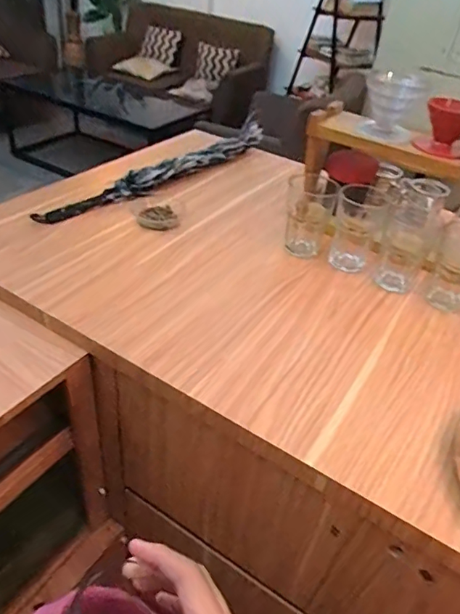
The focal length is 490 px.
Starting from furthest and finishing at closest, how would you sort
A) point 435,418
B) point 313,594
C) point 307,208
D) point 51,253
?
point 307,208, point 51,253, point 313,594, point 435,418

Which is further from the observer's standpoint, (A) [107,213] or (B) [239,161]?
(B) [239,161]

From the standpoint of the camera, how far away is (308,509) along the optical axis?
587mm

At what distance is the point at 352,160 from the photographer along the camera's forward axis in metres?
0.94

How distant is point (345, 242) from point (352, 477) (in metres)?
0.43

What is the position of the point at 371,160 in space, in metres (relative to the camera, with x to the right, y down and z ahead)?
(0.267, -0.275, 0.917)

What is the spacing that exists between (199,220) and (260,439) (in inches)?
19.76

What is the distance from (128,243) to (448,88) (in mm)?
1897

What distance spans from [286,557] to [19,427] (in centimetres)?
42.8

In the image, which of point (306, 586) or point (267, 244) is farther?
point (267, 244)

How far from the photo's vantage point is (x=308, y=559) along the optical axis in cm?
64.3

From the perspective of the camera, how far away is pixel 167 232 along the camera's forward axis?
0.89 meters

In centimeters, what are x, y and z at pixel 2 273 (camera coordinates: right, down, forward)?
(-36.1, -5.4, 77.3)

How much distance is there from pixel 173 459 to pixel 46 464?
19.0 cm

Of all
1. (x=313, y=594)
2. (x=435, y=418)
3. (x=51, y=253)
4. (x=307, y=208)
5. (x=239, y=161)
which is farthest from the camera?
(x=239, y=161)

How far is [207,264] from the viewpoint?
815 millimetres

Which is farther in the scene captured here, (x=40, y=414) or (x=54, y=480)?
(x=54, y=480)

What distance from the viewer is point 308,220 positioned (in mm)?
861

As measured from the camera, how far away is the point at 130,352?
2.150ft

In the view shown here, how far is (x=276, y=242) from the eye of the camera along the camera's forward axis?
91.8cm

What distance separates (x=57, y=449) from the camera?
741 millimetres

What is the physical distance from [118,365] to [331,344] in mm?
300

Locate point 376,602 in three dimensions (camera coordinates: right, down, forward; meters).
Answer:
(0.182, 0.367, 0.605)
